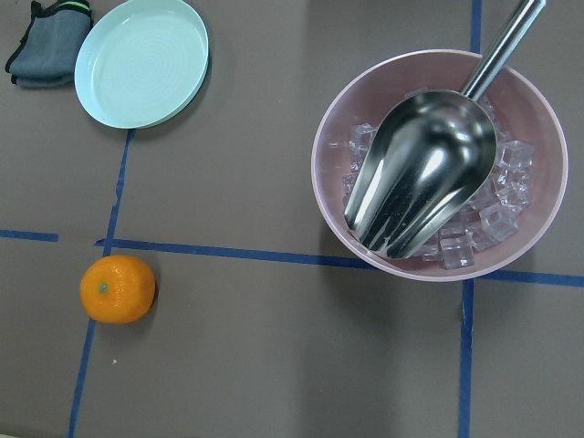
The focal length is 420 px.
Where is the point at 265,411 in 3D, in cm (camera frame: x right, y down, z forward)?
(-2.8, 19.4, 42.2)

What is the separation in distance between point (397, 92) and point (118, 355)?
0.41 metres

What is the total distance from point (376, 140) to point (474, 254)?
133 mm

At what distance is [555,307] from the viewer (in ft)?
1.27

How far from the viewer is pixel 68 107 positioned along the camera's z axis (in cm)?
56.1

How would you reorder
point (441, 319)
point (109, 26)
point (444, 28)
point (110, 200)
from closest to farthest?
1. point (441, 319)
2. point (444, 28)
3. point (110, 200)
4. point (109, 26)

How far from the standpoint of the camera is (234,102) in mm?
507

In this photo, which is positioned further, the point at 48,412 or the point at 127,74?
the point at 127,74

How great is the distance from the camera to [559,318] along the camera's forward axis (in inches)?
15.09

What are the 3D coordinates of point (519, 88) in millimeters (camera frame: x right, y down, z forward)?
(188, -107, 350)

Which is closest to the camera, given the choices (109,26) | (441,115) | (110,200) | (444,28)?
(441,115)

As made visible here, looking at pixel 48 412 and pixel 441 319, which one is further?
pixel 48 412

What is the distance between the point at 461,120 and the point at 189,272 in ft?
1.04

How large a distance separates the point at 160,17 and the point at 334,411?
1.705 ft

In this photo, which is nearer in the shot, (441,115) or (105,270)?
(441,115)

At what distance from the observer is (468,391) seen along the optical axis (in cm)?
38.7

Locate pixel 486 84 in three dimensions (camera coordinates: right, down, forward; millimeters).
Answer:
(155, -107, 338)

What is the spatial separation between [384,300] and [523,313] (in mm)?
126

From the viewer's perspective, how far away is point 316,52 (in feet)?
1.63

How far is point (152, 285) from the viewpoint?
0.46m

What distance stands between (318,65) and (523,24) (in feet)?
0.74

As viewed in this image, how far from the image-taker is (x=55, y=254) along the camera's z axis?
51.6 cm

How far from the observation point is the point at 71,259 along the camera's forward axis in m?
0.51
